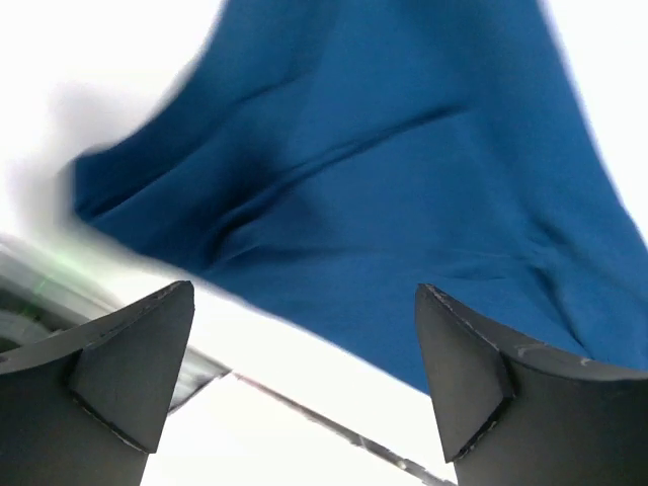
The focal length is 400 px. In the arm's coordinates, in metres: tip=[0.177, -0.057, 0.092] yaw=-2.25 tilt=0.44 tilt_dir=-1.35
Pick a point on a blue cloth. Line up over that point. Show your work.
Blue cloth: pixel (351, 152)
Where the gripper would land: (266, 204)
Gap right in the image ≈ 0.047 m
Gap up in the image ≈ 0.025 m
Image right, in the arm's axes = (cos(yaw), sin(yaw)) = (cos(-2.25), sin(-2.25)) = (-0.628, -0.778)
Image up, in the arm's axes = (-sin(yaw), cos(yaw)) = (0.778, -0.628)
Move = gap right × image right + gap up × image up = 0.047 × (-0.628, -0.778) + 0.025 × (0.778, -0.628) = (-0.010, -0.052) m
New position = tip + move = (0.177, -0.057) + (-0.010, -0.052) = (0.167, -0.109) m
Distance to move = √((-0.010)² + (-0.052)²) = 0.053 m
Already lined up (within 0.02 m)? 0.053 ≥ 0.02, so no
